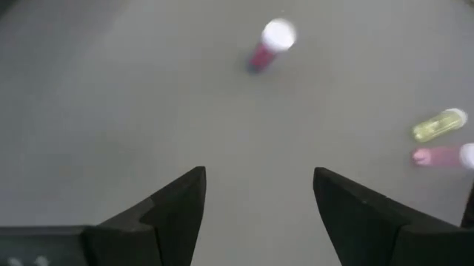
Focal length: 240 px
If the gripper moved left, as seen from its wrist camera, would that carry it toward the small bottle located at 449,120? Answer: No
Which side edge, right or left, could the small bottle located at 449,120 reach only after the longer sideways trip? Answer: Left
